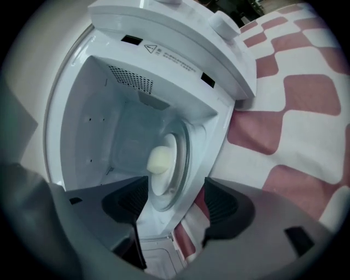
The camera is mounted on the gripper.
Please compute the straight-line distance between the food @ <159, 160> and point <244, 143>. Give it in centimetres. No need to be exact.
~16 cm.
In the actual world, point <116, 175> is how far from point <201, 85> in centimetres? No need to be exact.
~38 cm.
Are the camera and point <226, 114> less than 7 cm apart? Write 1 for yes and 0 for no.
0
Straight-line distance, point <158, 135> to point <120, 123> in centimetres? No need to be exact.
~15 cm.
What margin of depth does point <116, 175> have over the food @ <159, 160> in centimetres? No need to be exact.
~10 cm.
